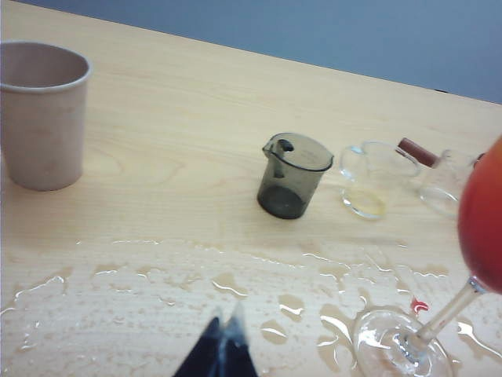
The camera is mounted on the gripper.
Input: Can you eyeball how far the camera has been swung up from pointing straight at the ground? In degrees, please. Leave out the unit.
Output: 52
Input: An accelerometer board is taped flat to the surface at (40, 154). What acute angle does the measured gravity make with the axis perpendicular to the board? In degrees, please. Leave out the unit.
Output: 83
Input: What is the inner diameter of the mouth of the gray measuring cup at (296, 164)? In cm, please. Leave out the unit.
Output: 5.4
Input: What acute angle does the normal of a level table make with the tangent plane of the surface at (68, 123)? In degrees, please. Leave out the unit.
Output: 8
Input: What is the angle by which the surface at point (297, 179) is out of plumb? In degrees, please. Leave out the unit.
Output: 9
